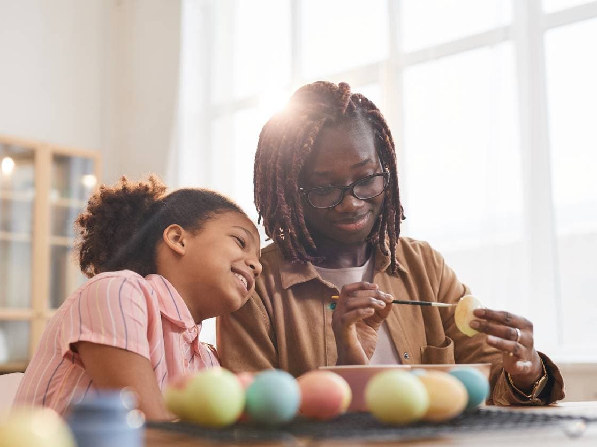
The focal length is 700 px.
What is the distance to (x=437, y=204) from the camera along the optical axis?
323cm

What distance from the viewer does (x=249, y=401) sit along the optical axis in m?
0.64

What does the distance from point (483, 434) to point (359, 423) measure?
0.11 metres

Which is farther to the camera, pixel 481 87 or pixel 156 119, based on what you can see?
pixel 156 119

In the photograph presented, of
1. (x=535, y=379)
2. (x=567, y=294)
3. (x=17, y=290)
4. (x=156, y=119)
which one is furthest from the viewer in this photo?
(x=156, y=119)

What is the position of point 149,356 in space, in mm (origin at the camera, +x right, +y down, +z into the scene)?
(-231, 207, 1093)

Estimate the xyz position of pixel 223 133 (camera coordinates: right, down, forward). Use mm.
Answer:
(-461, -552, 4328)

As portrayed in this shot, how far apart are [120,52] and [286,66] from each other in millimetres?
1699

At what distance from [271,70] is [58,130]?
1615 mm

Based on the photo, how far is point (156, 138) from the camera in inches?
194

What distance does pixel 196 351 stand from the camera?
1.35 metres

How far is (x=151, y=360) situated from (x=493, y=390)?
64cm

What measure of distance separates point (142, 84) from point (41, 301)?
1.76 meters

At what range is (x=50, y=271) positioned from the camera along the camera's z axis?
4324 mm

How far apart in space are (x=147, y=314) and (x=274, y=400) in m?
0.57

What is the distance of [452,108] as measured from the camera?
10.5ft

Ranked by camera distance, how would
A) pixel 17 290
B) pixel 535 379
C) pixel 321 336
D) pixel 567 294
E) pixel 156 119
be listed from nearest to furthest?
pixel 535 379, pixel 321 336, pixel 567 294, pixel 17 290, pixel 156 119

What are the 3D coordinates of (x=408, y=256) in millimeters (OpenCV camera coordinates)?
(263, 78, 1668)

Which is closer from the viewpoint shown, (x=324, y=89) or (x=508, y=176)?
(x=324, y=89)

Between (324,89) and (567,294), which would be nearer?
(324,89)

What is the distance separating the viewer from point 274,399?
2.05 feet

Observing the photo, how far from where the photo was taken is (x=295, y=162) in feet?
5.01

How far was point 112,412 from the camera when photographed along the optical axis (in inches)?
17.5
